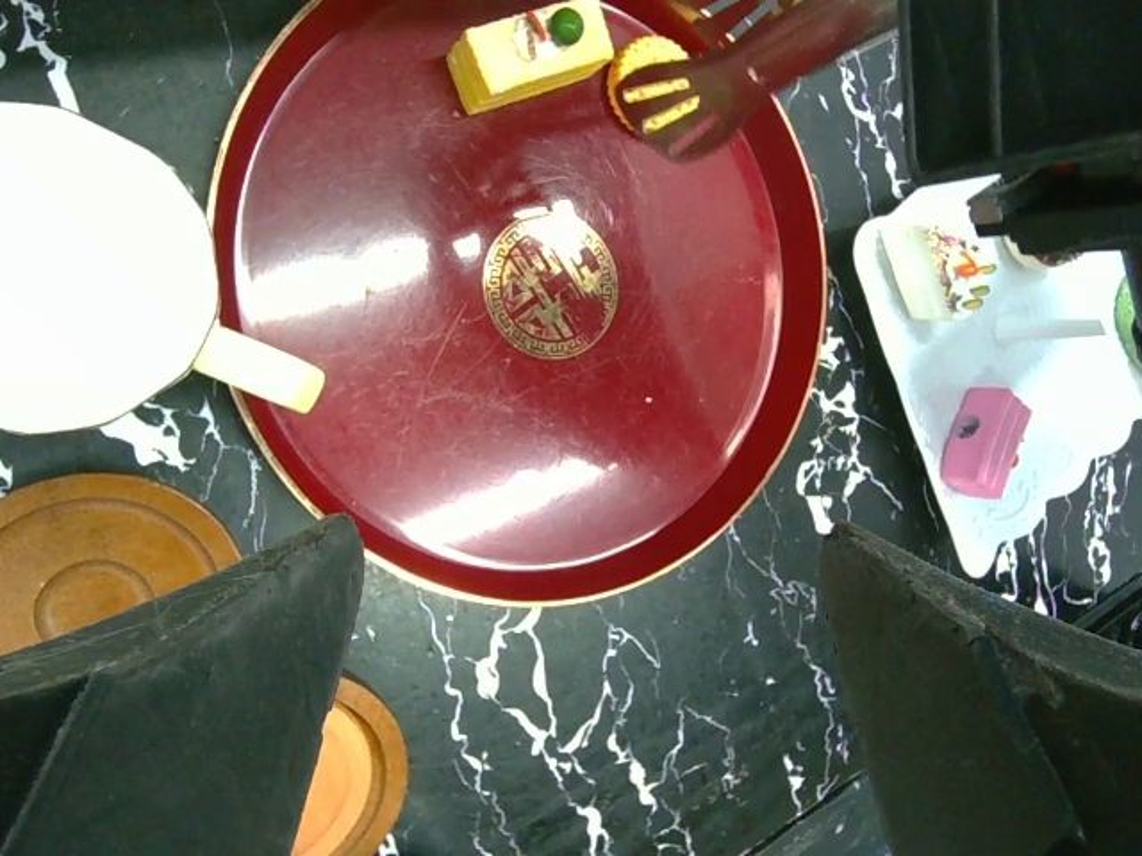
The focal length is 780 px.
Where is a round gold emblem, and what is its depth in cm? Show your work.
Location: (548, 268)
Opposite edges: (550, 211), (550, 359)
Span in the image = 359 - 211 = 148 px
True span ~ 7.1 cm
Distance = focal length * true span / span in the image = 780 * 7.1 / 148 = 37.4 cm
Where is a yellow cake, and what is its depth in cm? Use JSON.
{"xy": [511, 61], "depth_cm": 31.9}
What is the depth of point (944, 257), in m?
0.43
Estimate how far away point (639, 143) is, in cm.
38.5
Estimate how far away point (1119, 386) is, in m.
0.57
